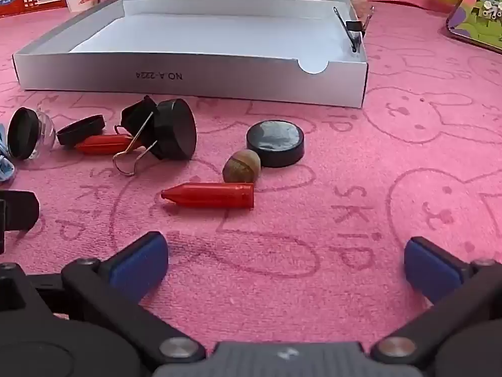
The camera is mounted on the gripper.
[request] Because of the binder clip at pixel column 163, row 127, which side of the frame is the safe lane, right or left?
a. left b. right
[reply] b
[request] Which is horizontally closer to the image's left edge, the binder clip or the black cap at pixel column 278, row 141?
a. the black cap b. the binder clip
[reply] b
